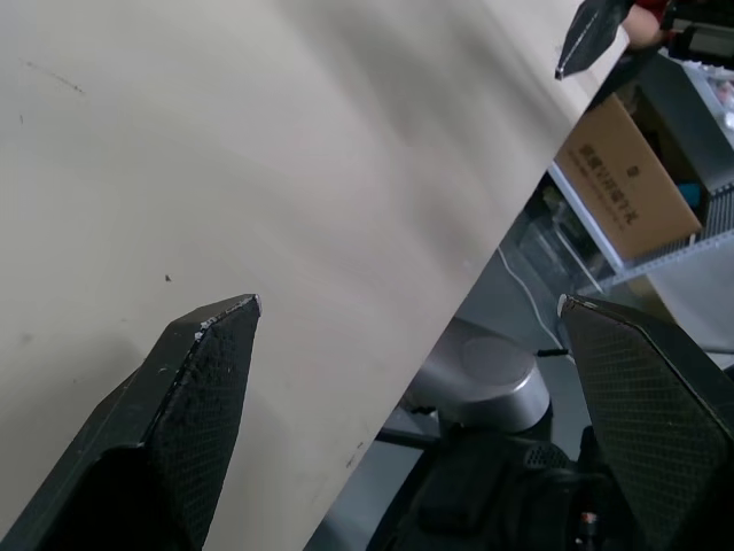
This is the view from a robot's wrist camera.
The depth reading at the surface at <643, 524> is seven centimetres.
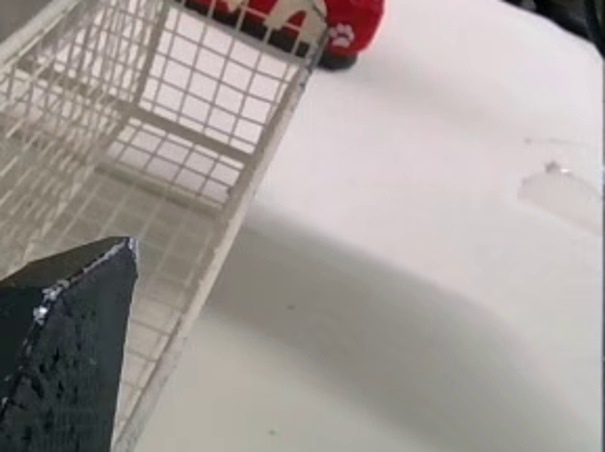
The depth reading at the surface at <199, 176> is thirty-nine centimetres.
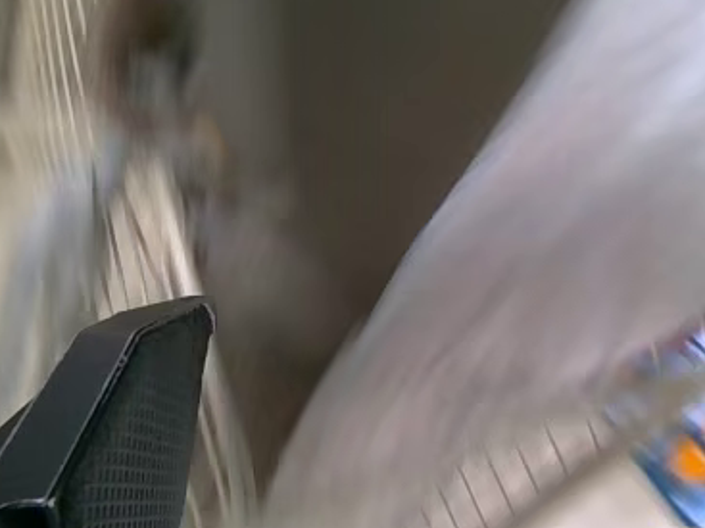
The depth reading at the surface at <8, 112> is forty centimetres.
